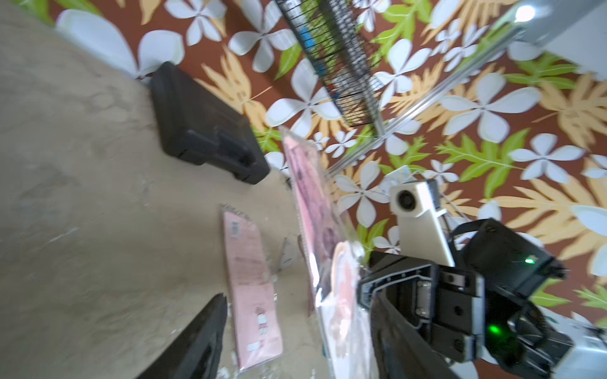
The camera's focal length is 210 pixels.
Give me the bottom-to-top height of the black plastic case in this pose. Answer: about 0.066 m
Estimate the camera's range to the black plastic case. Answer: about 0.343 m
